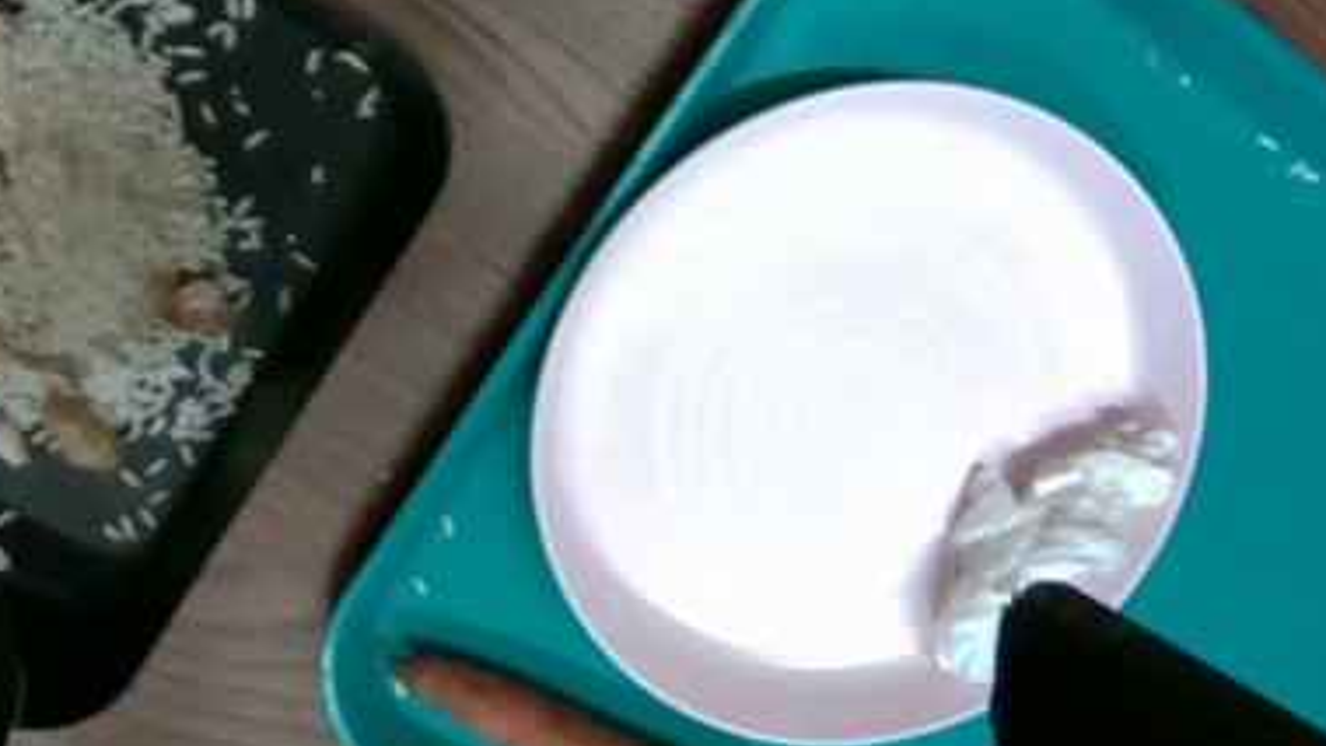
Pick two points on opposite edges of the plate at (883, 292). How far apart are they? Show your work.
Real size ~ 18.8 cm
Edges: (586, 622), (1145, 195)
Size in the image = sqrt((1145 - 586)**2 + (622 - 195)**2) = 703 px
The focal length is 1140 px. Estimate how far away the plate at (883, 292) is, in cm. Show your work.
Depth = focal length * real size / size in the image = 1140 * 18.8 / 703 = 30.5 cm
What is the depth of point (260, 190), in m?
0.285
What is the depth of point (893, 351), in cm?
31.0
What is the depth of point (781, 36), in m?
0.294
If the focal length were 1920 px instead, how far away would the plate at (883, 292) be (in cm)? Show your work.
Depth = focal length * real size / size in the image = 1920 * 18.8 / 703 = 51.3 cm
